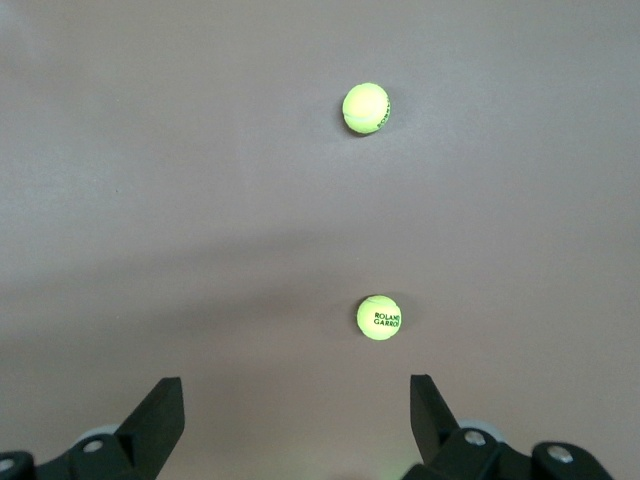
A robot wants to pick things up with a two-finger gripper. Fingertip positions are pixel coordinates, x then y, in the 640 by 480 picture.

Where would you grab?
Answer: [[352, 325], [405, 307]]

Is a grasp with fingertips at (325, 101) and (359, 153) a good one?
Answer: No

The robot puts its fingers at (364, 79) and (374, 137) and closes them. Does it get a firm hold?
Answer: Yes

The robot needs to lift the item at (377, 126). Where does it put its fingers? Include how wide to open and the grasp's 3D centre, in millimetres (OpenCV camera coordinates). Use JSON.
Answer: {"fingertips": [[340, 93], [390, 126]], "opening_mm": 86, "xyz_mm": [62, -189, 554]}

